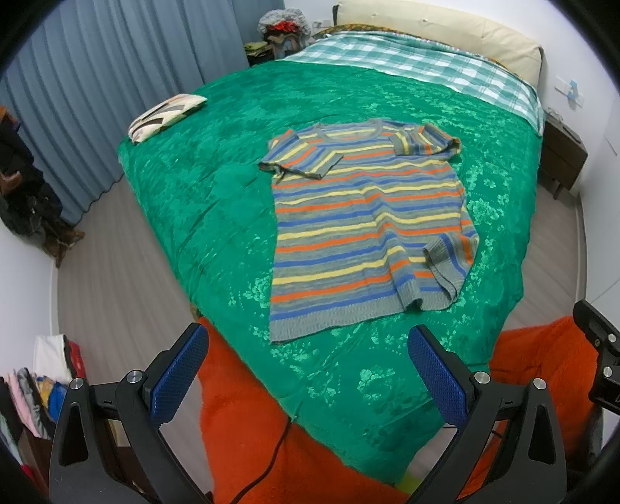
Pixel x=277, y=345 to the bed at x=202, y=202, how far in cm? About 34 cm.
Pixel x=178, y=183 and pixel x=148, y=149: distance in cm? About 41 cm.
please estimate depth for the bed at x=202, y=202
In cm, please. About 46 cm.
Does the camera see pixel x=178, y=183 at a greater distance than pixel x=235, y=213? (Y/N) Y.
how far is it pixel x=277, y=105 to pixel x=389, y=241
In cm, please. About 67 cm.
